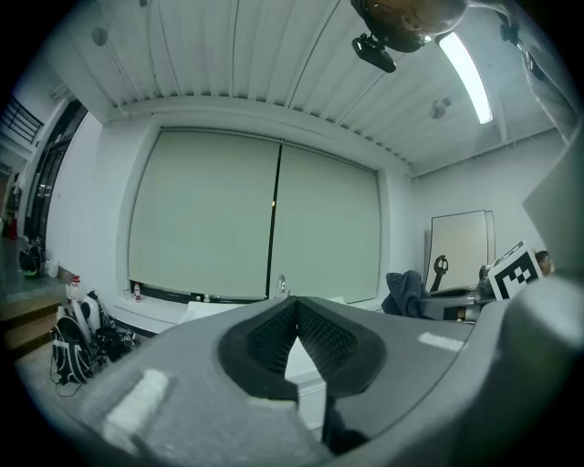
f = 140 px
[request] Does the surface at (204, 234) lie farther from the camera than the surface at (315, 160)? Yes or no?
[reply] No.
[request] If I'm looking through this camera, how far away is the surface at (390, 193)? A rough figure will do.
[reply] 196 cm.
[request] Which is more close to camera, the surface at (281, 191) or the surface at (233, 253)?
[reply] The surface at (233, 253).
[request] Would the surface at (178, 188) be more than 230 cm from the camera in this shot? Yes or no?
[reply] No.
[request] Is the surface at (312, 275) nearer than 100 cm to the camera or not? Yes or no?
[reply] No.
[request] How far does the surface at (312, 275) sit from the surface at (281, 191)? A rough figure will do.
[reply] 106 cm.
